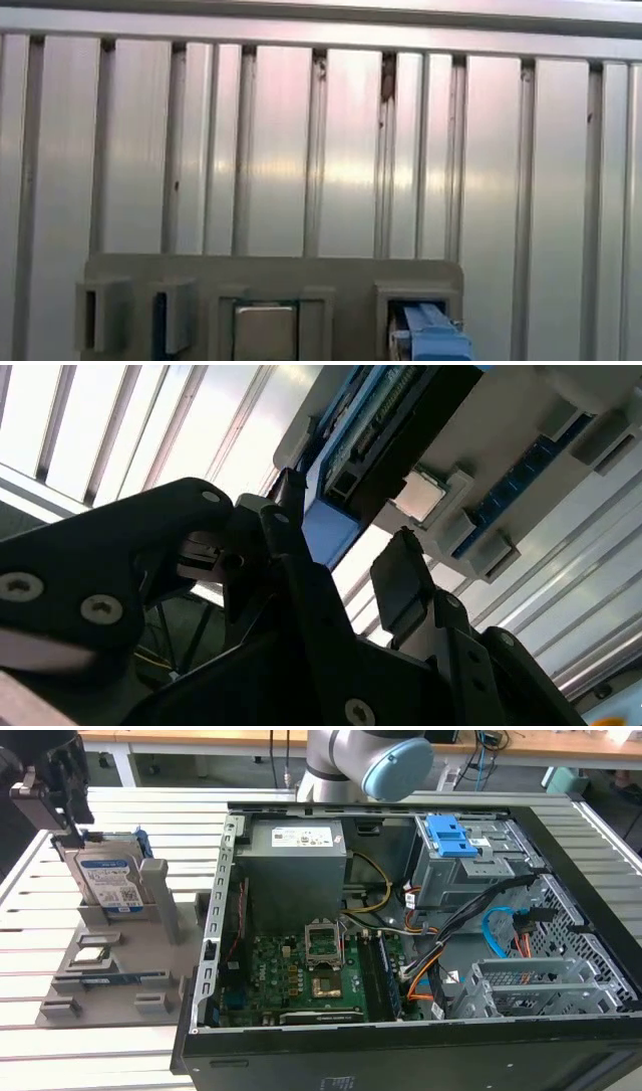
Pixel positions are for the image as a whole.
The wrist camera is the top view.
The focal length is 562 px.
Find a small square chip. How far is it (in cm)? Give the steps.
Location: (265, 333)
Edges: (233, 335), (296, 335)
Size in the image = 296 - 233 = 63 px
Physical size ≈ 3.3 cm
Depth = focal length · physical size / size in the image = 562 · 3.3 / 63 = 29.4 cm
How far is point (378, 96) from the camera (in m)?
0.32
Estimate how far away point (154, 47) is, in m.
0.32
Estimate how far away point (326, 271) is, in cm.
30.8
